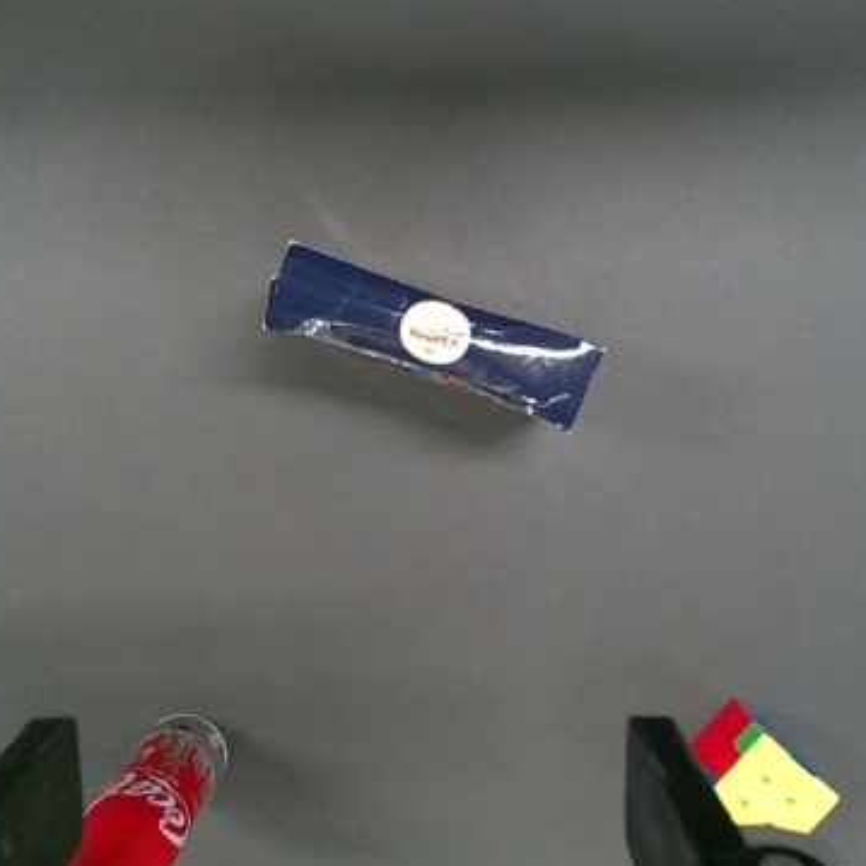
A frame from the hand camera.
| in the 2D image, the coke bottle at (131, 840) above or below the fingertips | Below |
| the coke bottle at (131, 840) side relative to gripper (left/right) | Left |
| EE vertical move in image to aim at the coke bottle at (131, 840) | Down |
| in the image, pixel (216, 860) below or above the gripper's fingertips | Below |
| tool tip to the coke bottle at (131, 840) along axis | 27.2 cm |
